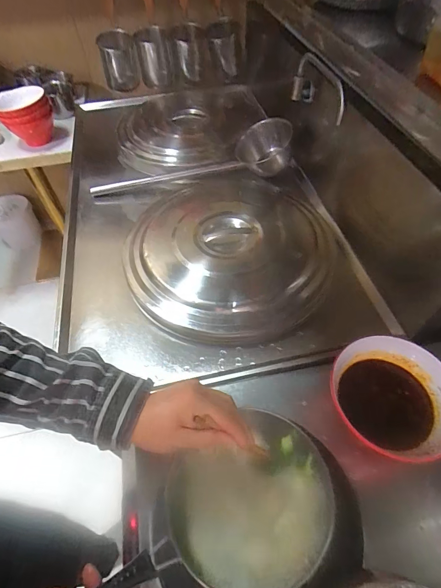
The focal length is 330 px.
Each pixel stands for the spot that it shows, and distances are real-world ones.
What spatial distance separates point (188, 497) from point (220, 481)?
0.152 feet

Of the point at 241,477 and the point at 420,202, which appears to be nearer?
the point at 241,477

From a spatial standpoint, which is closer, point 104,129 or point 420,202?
point 420,202

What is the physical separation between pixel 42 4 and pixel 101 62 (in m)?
0.25

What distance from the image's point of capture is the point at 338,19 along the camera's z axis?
18.30 inches

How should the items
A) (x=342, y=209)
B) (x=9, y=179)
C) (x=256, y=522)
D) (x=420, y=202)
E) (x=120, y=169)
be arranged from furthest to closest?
(x=9, y=179) > (x=120, y=169) > (x=342, y=209) > (x=420, y=202) > (x=256, y=522)

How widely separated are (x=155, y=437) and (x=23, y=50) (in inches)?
61.19

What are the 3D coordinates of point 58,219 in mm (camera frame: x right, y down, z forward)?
(-753, -346, 1541)

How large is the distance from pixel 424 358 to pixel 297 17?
1.971 ft

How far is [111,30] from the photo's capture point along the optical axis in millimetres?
1072

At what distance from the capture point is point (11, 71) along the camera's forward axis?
3.794ft

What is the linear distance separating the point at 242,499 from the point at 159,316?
0.35m

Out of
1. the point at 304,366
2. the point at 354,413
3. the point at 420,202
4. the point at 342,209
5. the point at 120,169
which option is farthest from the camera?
the point at 120,169

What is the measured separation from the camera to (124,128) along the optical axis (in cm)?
103.5

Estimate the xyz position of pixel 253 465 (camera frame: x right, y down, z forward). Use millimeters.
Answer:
(46, 241, 466)

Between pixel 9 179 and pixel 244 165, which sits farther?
pixel 9 179

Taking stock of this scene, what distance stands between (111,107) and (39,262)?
94.0 centimetres

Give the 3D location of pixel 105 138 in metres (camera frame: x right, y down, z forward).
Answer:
(-0.373, -0.504, 1.074)

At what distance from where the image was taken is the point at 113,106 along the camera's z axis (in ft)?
3.58

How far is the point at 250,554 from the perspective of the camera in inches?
15.71

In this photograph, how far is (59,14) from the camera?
1.14 metres

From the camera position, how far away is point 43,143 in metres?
1.09

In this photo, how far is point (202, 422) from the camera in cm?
35.5
